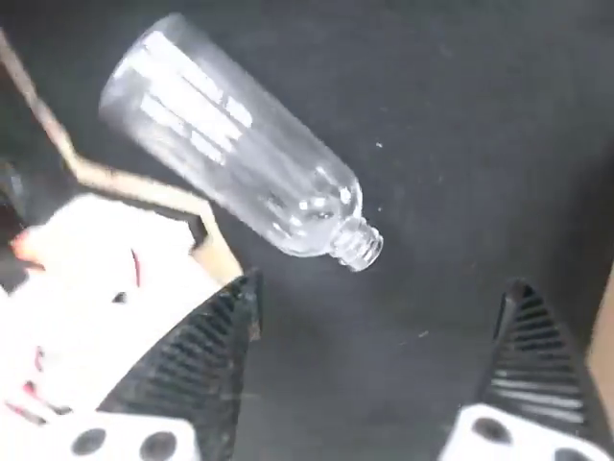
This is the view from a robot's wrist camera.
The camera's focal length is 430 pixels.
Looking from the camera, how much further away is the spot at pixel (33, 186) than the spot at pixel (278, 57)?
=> about 1.6in
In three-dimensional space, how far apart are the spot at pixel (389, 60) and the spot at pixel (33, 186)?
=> about 6.5in
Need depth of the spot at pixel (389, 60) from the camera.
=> about 6.2in
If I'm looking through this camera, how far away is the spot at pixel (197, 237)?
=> about 7.8in
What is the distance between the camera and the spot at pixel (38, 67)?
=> about 6.8in
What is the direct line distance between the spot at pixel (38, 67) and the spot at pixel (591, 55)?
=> about 8.1in
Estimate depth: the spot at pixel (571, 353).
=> about 3.6in
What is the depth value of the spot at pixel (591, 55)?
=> about 5.8in
